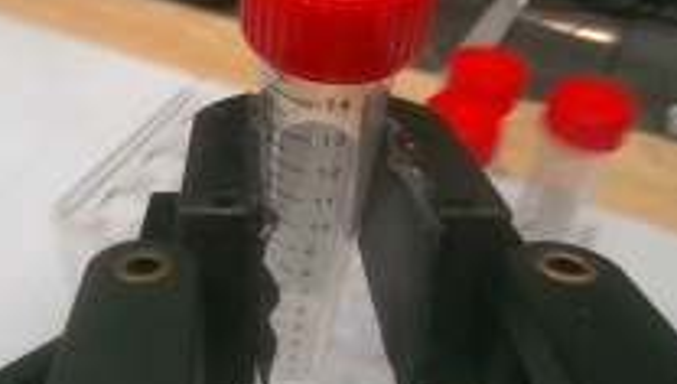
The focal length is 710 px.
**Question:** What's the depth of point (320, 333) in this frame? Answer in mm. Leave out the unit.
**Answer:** 97

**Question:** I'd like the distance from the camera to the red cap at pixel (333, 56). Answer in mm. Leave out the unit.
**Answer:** 61

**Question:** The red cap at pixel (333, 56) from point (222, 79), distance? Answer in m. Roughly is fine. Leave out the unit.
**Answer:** 0.39

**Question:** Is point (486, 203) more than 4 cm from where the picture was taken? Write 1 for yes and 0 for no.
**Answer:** 1

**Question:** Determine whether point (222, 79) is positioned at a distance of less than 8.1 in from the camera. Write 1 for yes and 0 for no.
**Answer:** 0

